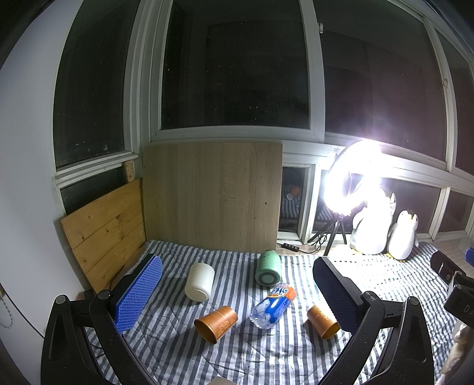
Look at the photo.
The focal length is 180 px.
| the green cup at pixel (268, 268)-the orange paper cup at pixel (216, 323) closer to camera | the orange paper cup |
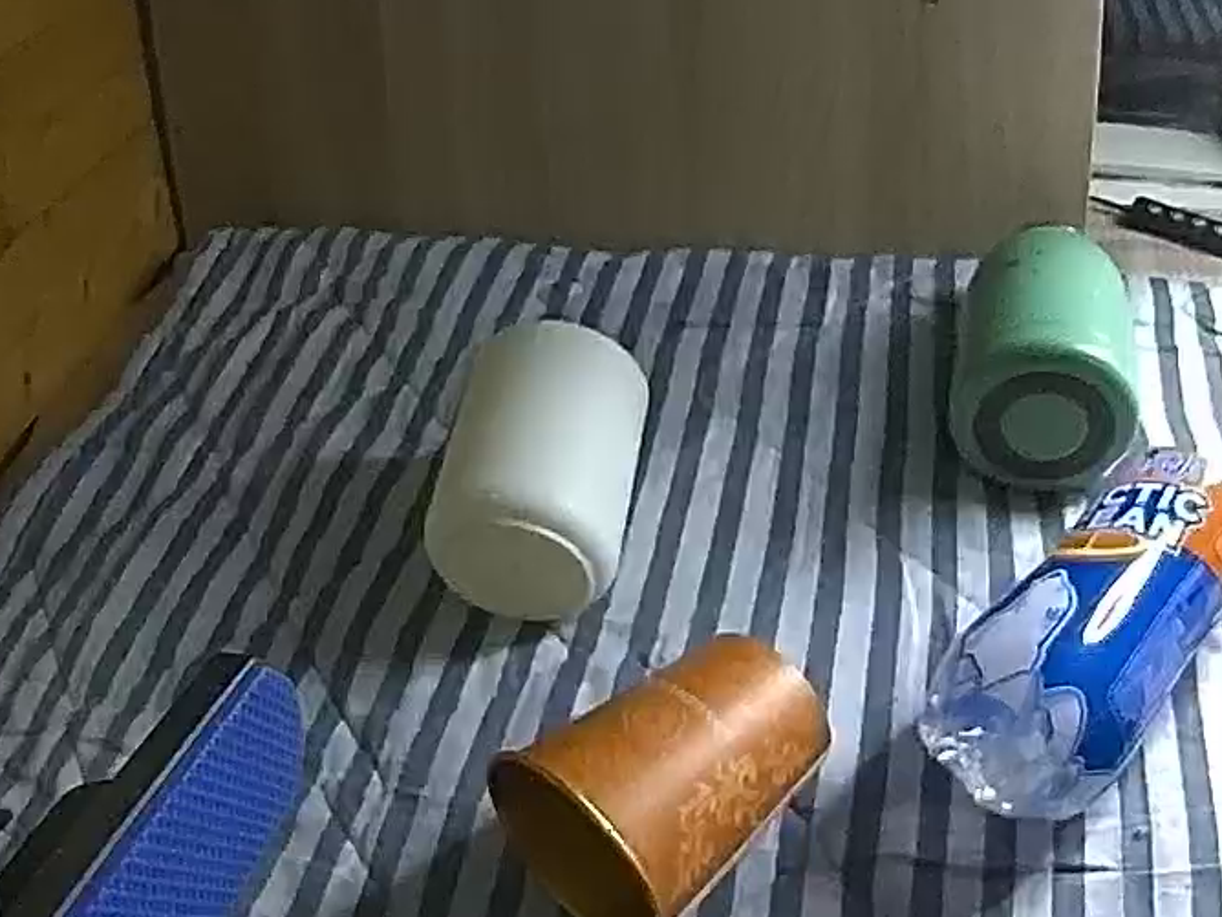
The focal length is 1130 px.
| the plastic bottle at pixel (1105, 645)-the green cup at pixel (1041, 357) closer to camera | the plastic bottle |
